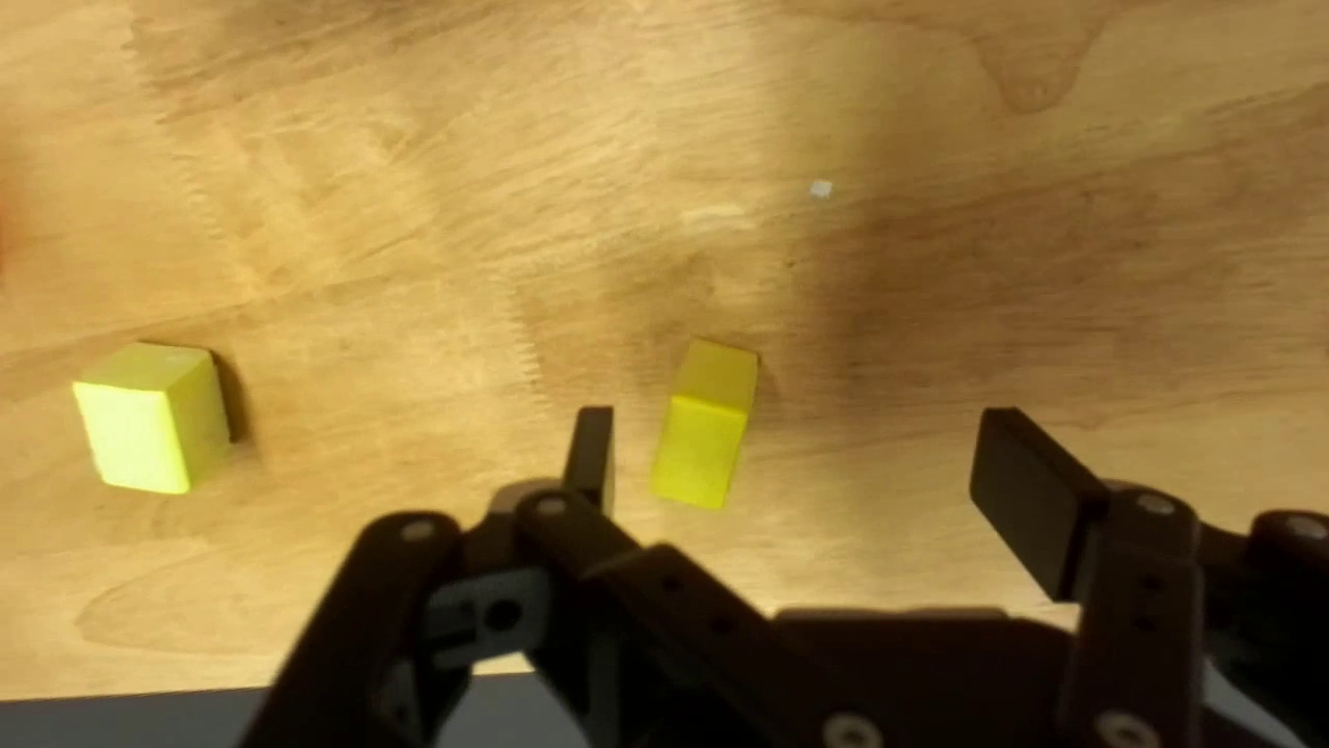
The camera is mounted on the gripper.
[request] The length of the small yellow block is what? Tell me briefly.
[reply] That's around 4.2 cm.
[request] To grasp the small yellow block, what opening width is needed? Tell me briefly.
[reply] Somewhere near 1.9 cm.
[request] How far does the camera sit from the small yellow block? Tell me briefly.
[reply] Roughly 17.8 cm.
